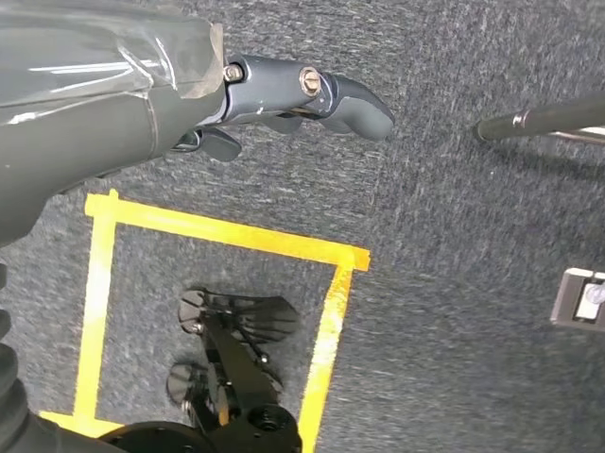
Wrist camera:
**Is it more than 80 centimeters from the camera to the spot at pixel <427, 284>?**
no

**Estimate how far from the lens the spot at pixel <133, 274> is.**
Relative to the camera, the spot at pixel <133, 274> sits at a depth of 50.1 centimeters.

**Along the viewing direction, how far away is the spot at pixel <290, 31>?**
The spot at pixel <290, 31> has a depth from the camera of 43.8 centimeters.

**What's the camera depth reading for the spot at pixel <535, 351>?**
The camera sees the spot at pixel <535, 351> at a depth of 54.2 centimeters.

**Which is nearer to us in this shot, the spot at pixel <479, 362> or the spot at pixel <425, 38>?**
Comparing the spot at pixel <479, 362> with the spot at pixel <425, 38>, the nearer to the camera is the spot at pixel <425, 38>.

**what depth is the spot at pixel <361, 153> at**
The distance from the camera to the spot at pixel <361, 153> is 46.9 centimeters.

